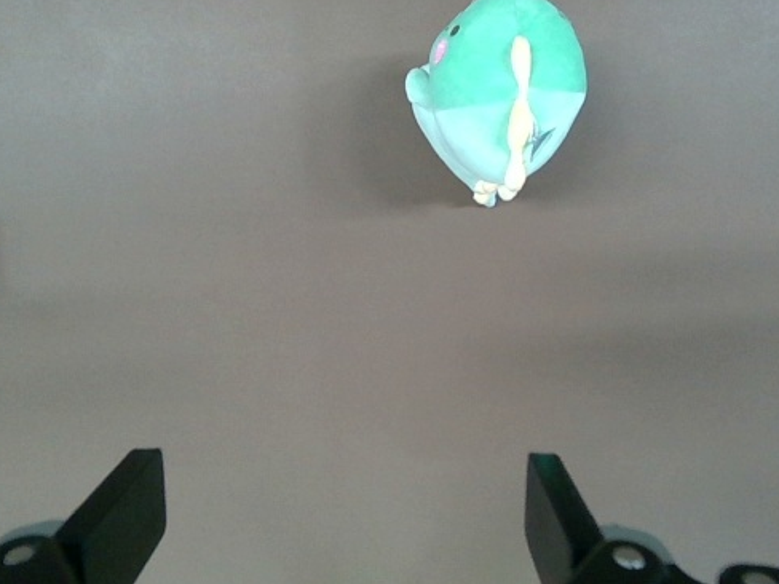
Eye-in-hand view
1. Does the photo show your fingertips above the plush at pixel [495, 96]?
No.
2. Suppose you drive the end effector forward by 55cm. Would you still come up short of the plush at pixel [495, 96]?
No.
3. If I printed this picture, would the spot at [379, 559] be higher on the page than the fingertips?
No.
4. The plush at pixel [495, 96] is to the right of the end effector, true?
Yes.
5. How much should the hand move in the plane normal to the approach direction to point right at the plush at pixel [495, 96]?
7.8cm right; 12.5cm up.
